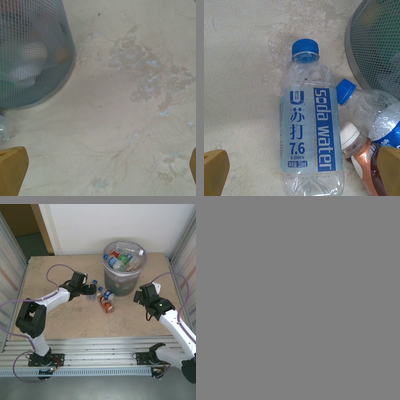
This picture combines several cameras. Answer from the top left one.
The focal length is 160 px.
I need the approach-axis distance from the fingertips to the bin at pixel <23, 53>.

It's 12.0 centimetres.

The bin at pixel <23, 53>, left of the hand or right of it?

Left, as far as I can tell.

